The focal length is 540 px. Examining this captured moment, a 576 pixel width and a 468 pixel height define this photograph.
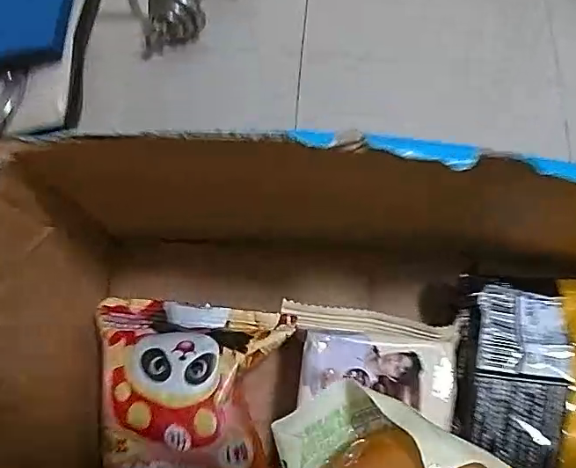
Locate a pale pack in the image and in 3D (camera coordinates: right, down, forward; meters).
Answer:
[374, 365], at (0.032, 0.049, 0.196)

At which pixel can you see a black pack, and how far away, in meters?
[510,365], 0.197 meters

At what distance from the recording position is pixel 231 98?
1.14 metres

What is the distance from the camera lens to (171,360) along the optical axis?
0.19 meters

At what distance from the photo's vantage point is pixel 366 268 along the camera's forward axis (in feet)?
0.77

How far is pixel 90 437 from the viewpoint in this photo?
20.2 centimetres

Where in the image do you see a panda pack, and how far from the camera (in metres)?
(176, 427), 0.179 metres

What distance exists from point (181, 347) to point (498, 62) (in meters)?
1.18

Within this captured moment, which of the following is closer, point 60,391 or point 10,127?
point 60,391

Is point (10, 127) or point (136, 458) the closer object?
point (136, 458)

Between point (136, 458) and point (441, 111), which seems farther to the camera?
point (441, 111)

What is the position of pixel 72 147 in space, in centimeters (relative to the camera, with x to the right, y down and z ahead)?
(-6.0, -2.6, 14.2)

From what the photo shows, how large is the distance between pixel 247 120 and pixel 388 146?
101.5 centimetres

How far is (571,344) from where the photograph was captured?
199 mm

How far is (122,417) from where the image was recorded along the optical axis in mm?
186

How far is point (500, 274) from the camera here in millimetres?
220

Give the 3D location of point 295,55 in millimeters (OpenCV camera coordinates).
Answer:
(2, -396, 1160)

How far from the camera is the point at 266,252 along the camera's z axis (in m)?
0.24

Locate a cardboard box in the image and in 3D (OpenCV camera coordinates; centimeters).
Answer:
(48, 242), at (-8.4, -0.1, 17.8)

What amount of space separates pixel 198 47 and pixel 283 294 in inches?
41.95

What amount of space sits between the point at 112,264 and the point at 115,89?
103.4cm
